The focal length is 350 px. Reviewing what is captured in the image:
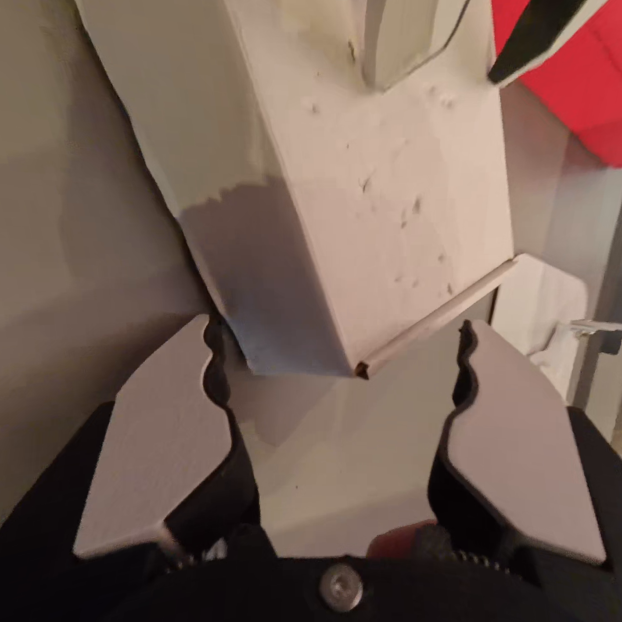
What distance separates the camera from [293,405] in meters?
0.17

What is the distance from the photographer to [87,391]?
0.12 metres

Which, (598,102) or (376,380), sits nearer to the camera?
(376,380)

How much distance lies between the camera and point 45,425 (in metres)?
0.12

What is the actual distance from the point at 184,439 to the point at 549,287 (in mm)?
318

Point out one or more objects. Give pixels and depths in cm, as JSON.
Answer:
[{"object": "box", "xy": [397, 242], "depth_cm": 11.6}]

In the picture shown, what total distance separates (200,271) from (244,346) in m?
0.03

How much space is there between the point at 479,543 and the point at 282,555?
0.480 feet

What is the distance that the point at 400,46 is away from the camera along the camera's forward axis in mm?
93

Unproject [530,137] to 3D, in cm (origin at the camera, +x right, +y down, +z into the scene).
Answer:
(15.7, -12.0, 25.2)

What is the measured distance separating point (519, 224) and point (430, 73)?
0.18 metres

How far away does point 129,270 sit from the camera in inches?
5.07

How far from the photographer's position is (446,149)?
4.99 inches

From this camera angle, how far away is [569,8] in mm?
107

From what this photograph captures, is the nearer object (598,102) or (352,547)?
(352,547)

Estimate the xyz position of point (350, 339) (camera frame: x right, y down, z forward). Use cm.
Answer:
(1.3, 1.0, 10.7)

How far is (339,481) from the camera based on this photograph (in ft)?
0.62

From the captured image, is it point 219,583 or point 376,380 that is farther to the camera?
point 376,380
